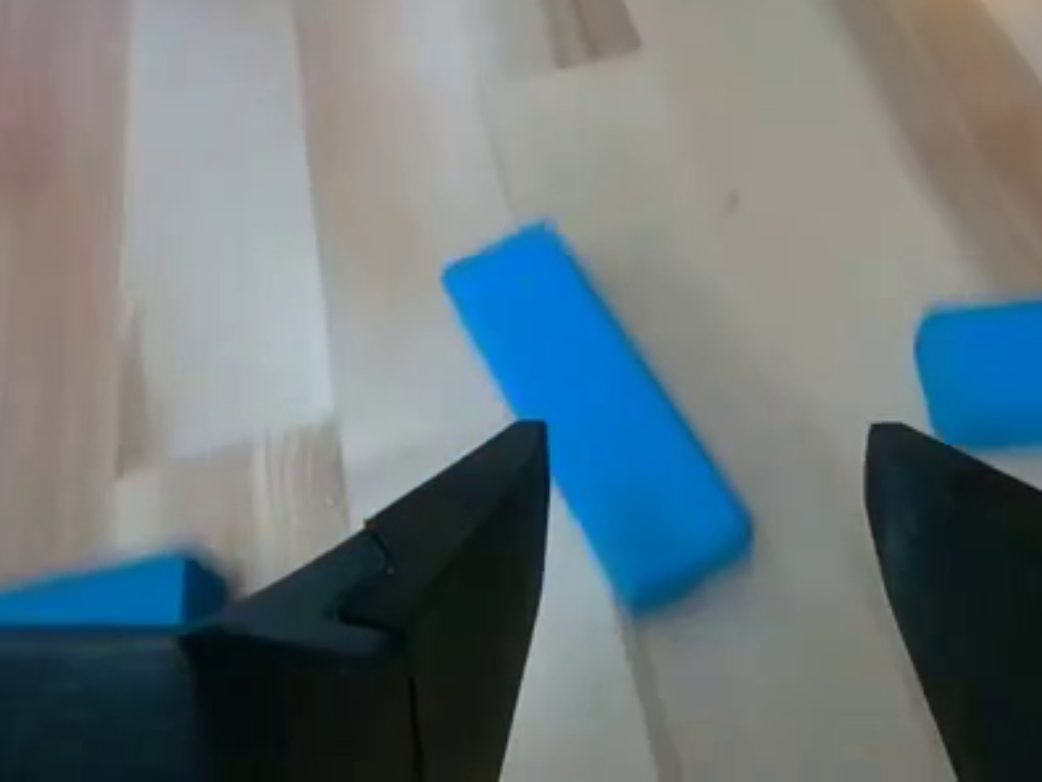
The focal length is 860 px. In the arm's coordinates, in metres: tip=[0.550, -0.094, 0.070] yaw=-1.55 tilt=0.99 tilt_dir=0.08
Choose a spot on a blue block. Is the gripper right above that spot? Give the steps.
Blue block: at (590, 451)
Where the gripper would land: (721, 574)
Error right in the picture ≈ -0.022 m
Error up in the picture ≈ 0.019 m
Picture right, in the arm's axes = (cos(yaw), sin(yaw)) = (cos(-1.55), sin(-1.55)) = (0.021, -1.000)
Picture up, in the arm's axes = (-sin(yaw), cos(yaw)) = (1.000, 0.021)
Move = error right * picture right + error up * picture up = -0.022 * (0.021, -1.000) + 0.019 * (1.000, 0.021) = (0.019, 0.022) m
New position = tip + move = (0.550, -0.094) + (0.019, 0.022) = (0.569, -0.072) m
Length of the move = sqrt(0.019^2 + 0.022^2) = 0.029 m
Lined up (within 0.02 m)? 0.029 >= 0.02, so no
